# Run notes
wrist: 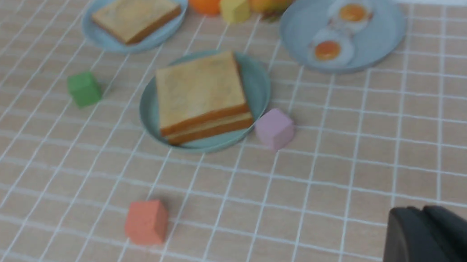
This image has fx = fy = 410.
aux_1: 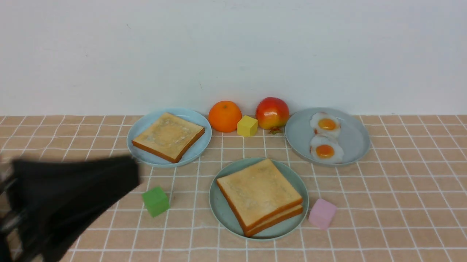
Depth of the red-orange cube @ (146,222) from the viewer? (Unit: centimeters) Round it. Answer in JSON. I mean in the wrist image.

{"value_cm": 46}

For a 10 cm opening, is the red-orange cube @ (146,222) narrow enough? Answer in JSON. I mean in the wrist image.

{"value": true}

